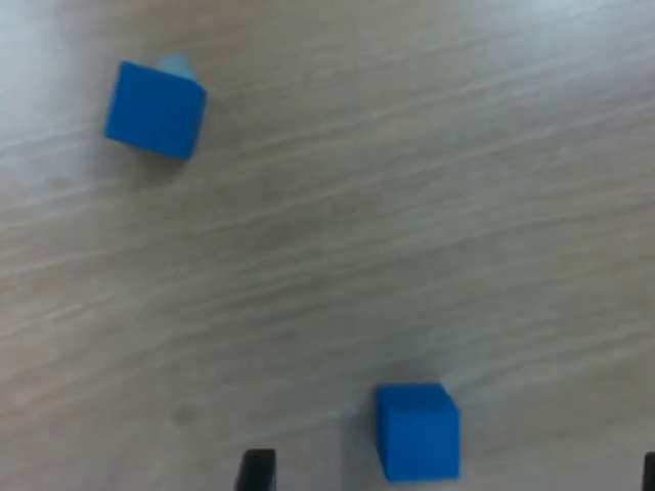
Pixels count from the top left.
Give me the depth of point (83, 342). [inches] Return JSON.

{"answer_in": 9.0}

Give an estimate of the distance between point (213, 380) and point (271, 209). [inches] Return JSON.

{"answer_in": 2.7}

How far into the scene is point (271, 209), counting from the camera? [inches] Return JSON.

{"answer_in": 9.1}

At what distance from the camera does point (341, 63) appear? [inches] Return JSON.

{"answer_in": 9.0}

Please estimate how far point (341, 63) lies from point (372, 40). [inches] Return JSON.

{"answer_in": 0.6}

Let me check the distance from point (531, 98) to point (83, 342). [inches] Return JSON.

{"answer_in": 7.4}

